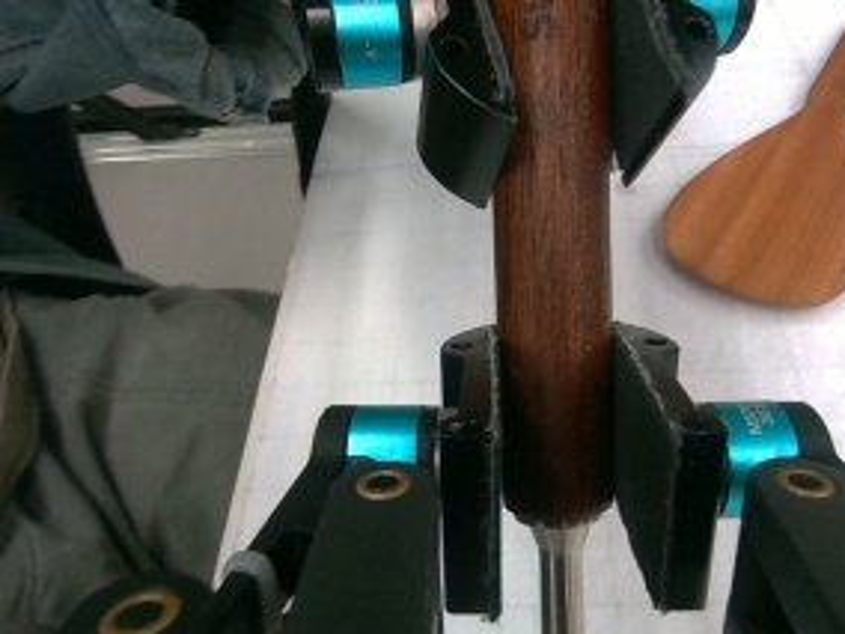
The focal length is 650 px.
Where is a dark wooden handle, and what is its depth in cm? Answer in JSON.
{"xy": [551, 215], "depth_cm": 8.8}
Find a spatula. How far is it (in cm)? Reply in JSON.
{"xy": [766, 221], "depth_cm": 25.9}
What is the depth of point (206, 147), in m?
1.42
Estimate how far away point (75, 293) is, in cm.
38.0
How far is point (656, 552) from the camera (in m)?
0.08
